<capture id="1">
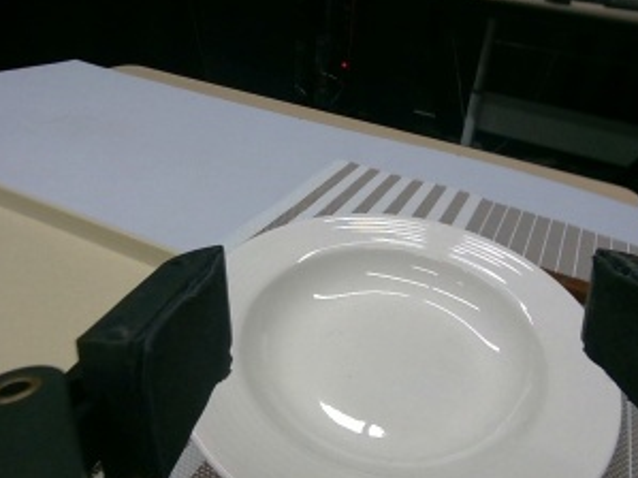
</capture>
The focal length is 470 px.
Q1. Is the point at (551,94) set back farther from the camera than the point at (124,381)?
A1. yes

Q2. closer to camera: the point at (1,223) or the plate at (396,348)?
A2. The closer one is the plate at (396,348).

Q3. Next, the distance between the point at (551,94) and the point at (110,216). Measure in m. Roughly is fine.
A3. About 1.66 meters, straight-line.

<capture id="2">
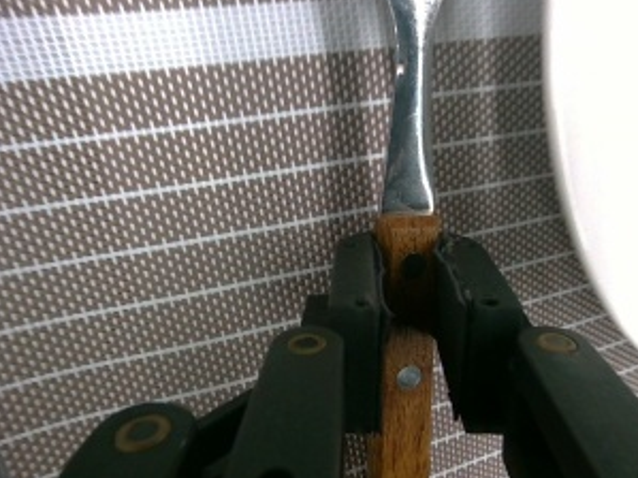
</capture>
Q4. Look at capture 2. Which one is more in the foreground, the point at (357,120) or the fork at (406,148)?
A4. The fork at (406,148).

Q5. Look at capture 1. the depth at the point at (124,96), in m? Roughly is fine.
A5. About 0.61 meters from the camera.

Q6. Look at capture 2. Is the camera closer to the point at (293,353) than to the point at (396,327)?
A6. yes

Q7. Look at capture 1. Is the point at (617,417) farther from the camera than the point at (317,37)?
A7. no

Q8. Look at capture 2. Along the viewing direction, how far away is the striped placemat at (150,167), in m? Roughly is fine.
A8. Roughly 0.10 meters.

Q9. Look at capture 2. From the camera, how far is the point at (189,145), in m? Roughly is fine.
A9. 0.10 meters or so.

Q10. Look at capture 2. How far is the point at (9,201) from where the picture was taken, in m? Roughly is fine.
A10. Its depth is about 0.10 meters.

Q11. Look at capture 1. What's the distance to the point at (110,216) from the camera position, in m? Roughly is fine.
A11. I'd estimate 0.37 meters.

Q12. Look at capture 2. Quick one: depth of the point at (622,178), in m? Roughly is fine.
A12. Roughly 0.09 meters from the viewpoint.

